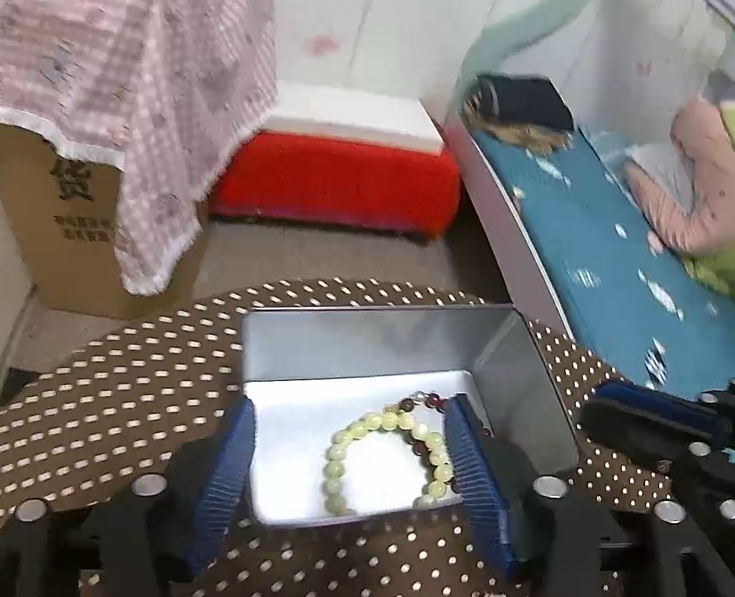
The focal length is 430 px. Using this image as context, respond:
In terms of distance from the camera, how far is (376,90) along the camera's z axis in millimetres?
1357

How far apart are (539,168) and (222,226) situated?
100.5 centimetres

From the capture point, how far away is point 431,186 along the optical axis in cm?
127.0

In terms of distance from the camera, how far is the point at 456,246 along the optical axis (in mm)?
1512

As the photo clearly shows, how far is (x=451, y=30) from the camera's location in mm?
1195

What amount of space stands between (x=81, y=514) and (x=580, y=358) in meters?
0.325

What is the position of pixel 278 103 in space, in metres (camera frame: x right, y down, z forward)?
(-0.258, -0.572, 1.144)

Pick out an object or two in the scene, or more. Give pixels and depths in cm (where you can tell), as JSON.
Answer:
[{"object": "silver metal tin", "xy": [393, 346], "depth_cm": 22.3}, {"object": "pale green bracelet", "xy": [352, 442]}, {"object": "round table", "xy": [90, 422], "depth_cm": 18.7}]

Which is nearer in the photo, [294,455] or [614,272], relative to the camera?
[294,455]

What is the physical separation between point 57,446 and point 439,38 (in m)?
1.467

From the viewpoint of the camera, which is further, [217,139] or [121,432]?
[217,139]

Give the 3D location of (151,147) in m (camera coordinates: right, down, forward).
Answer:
(-0.335, -0.236, 0.575)

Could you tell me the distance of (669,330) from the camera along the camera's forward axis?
0.836 metres

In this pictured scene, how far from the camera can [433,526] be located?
19.7cm

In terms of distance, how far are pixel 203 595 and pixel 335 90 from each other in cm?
141.5

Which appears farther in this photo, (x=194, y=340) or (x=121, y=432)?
(x=194, y=340)

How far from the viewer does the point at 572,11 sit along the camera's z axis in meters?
1.099

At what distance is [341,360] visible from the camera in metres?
0.225
